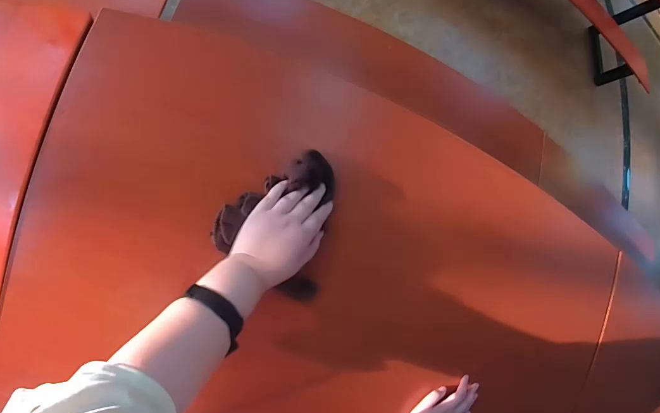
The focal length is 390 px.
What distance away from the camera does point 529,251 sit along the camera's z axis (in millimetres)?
650

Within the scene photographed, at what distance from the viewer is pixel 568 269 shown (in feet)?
2.303

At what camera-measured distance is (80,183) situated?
0.417m

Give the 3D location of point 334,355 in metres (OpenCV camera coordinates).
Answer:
(0.013, 0.204, 0.516)

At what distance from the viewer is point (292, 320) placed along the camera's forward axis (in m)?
0.499

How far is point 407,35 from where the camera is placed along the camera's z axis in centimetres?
149.3

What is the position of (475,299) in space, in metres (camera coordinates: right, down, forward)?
(0.247, 0.143, 0.602)

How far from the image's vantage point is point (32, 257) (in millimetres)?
394

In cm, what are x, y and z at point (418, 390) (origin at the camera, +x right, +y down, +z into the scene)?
(16.0, 28.9, 57.9)

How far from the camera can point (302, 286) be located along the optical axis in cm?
50.3

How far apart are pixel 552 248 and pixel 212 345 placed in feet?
2.121

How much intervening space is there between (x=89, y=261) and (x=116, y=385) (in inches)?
9.15

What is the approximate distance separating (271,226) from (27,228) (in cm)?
32.7

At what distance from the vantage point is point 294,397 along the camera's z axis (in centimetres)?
50.2

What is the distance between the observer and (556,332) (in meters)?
0.697
